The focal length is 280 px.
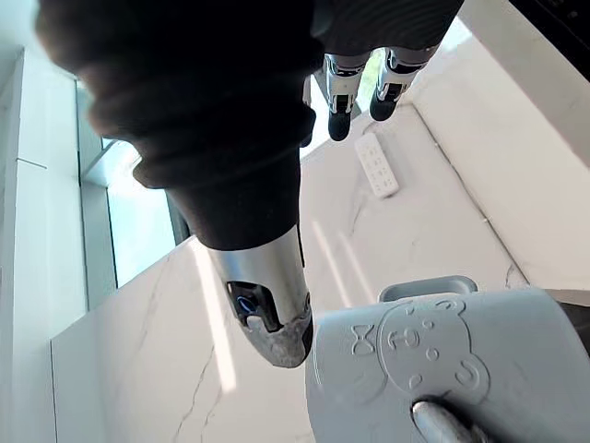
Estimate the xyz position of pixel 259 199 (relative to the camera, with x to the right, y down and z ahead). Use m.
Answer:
(-0.006, -0.007, 0.059)

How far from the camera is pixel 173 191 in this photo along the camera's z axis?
0.201ft

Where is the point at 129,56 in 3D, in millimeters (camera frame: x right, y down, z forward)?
(-25, -28, 44)

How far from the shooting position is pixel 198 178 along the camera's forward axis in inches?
2.20

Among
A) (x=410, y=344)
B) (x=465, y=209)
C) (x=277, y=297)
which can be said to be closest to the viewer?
(x=277, y=297)

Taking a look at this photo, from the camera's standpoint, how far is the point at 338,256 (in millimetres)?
702

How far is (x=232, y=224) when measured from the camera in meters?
0.06

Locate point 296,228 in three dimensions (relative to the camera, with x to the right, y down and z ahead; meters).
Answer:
(0.002, -0.001, 0.072)

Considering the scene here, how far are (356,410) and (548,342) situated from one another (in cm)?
6.8

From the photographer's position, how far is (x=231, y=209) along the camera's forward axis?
0.06m

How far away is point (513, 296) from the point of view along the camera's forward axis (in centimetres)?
10.2

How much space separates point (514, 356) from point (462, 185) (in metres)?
0.60

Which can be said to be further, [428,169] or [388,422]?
[428,169]

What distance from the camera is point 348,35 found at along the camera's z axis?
0.09 metres

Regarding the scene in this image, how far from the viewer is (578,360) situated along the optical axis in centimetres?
8.4

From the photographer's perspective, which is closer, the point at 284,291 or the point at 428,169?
the point at 284,291

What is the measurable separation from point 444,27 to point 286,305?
9.9 centimetres

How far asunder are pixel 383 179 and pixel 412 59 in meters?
0.60

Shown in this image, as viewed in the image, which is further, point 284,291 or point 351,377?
point 351,377

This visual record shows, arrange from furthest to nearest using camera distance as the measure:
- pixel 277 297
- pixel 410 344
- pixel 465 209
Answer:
pixel 465 209 > pixel 410 344 > pixel 277 297

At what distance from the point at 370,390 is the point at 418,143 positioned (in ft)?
2.20

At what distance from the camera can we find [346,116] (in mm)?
200

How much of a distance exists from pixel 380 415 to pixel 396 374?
1.5 centimetres
